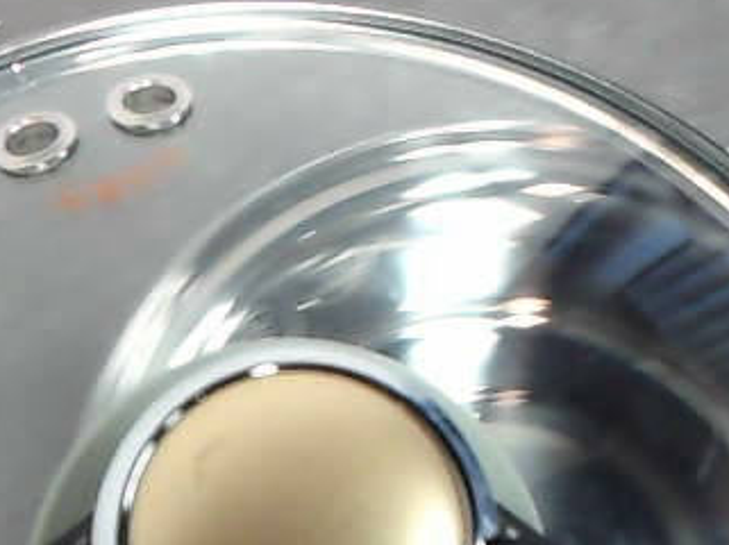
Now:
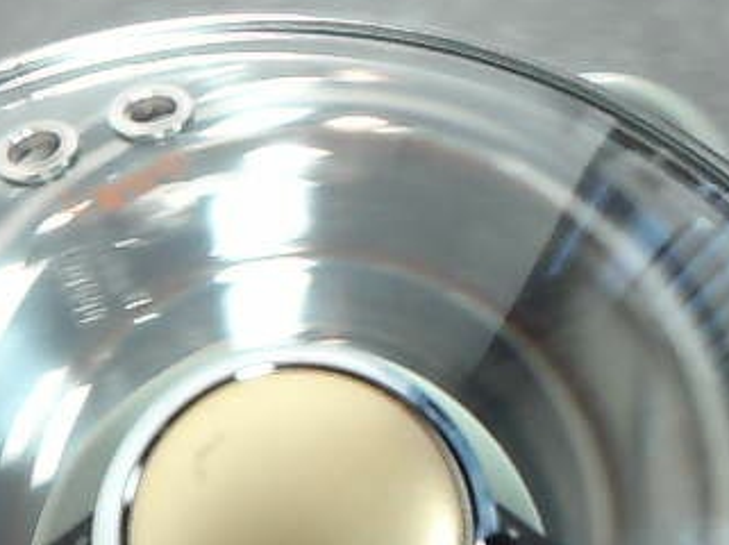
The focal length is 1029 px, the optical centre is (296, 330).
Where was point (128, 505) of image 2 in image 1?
moved
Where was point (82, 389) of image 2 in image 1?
hidden
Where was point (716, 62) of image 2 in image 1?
out of view
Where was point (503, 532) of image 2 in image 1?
on the gripper
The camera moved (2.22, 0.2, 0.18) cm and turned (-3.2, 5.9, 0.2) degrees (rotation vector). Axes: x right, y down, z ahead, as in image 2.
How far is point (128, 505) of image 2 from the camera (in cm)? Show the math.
Same point in image 1: it moved, so can't triangulate
Depth by eye ≈ 10.8 cm
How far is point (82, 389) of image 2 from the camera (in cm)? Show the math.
Same point in image 1: hidden, so can't triangulate
Depth by eye ≈ 18.8 cm
